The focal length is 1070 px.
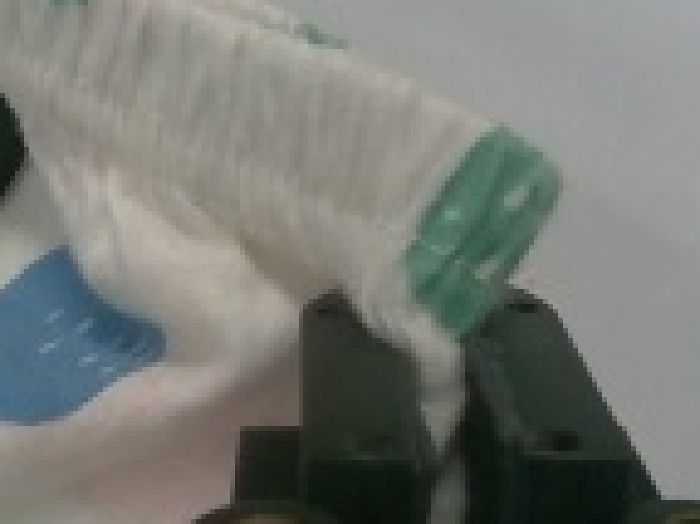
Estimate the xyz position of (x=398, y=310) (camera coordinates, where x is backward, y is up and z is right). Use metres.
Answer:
(-0.089, -0.004, 0.004)

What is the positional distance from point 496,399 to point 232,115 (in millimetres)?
33

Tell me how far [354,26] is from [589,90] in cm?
4.4

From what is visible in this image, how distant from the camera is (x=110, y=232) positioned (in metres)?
0.094

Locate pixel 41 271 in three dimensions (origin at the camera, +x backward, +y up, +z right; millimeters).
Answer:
(-106, -1, -31)

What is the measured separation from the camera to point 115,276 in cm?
9.4

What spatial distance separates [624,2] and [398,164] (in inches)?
4.65

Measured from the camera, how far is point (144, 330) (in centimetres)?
9.5

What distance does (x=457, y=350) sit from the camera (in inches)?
3.55

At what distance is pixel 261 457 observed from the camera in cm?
8.4

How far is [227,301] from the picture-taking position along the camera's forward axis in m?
0.091

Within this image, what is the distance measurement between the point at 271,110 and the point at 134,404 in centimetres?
2.9

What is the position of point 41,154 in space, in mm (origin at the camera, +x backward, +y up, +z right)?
(-101, 10, -29)

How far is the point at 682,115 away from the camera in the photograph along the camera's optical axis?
17.6 centimetres

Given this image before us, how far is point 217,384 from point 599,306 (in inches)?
3.17

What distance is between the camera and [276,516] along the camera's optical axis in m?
0.068

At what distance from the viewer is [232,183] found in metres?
0.092
